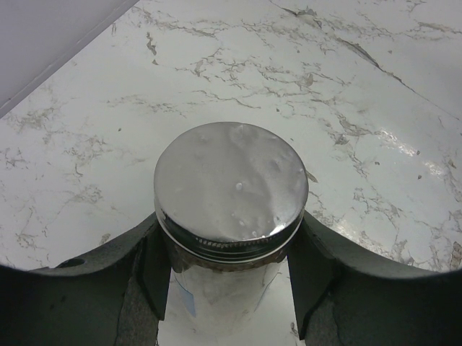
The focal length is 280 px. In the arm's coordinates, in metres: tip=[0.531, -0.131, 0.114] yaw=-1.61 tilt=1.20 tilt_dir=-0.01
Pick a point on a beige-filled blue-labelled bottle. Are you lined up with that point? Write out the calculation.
Beige-filled blue-labelled bottle: pixel (232, 183)
Spot straight below the gripper: (232, 209)
Error right in the image ≈ 0.006 m
Error up in the image ≈ -0.001 m
Image right, in the arm's axes = (cos(yaw), sin(yaw)) = (cos(-1.61), sin(-1.61)) = (-0.039, -0.999)
Image up, in the arm's axes = (-sin(yaw), cos(yaw)) = (0.999, -0.039)
Move = error right × image right + error up × image up = 0.006 × (-0.039, -0.999) + (-0.001) × (0.999, -0.039) = (-0.001, -0.006) m
Goal = tip + move = (0.531, -0.131) + (-0.001, -0.006) = (0.530, -0.137) m
Length of the move = √((-0.001)² + (-0.006)²) = 0.006 m
Lined up (within 0.02 m)? 0.006 < 0.02, so yes
